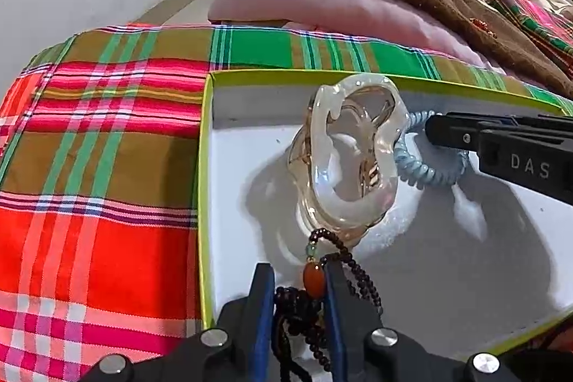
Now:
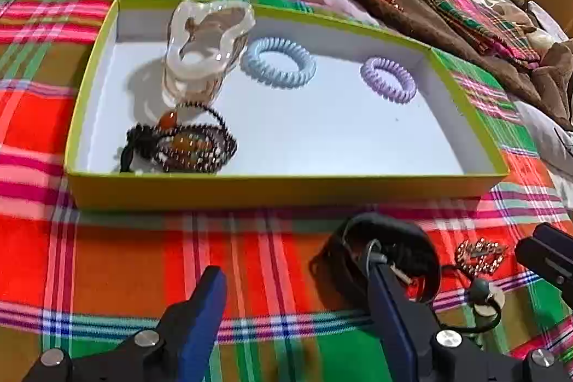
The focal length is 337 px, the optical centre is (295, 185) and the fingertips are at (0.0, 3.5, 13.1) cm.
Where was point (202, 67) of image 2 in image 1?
[368, 208]
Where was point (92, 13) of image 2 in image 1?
[168, 82]
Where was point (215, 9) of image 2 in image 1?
[350, 88]
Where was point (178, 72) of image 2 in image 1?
[334, 215]
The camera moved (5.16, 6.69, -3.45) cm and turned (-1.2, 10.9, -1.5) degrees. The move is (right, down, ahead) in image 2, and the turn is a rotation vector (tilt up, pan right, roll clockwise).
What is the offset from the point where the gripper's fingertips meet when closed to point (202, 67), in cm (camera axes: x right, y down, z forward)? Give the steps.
Same point in image 1: (368, 208)
Lens distortion: small
Without the rotation = (368, 208) rotated by (1.2, -10.9, 1.5) degrees = (302, 201)
Shift in y = 201 - 67 = 134 px
Pixels from centre = 201 - 185 = 16 px
Depth = (focal length * move down - pixels from centre * move ahead) / shift = (337 * 6.69 - 16 * (-3.45)) / 134 = (2254.53 - (-55.2)) / 134 = 2309.73 / 134 = 17.2 cm
Right of the camera ~ -5.1 cm
Down from the camera ~ -6.5 cm
Offset = (right, down, depth) - fingertips = (-5.1, -6.5, 17.2) - (0.0, 3.5, 13.1) = (-5.1, -10.0, 4.1) cm
Between the fingers? no
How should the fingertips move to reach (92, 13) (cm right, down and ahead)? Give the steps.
Same point in image 1: (168, 82)
Lens distortion: too large to triangulate
Depth by eye ~ 20.8 cm
Right of the camera ~ -16.3 cm
Down from the camera ~ -13.8 cm
Offset = (right, down, depth) - fingertips = (-16.3, -13.8, 20.8) - (0.0, 3.5, 13.1) = (-16.3, -17.3, 7.7) cm
Between the fingers? no
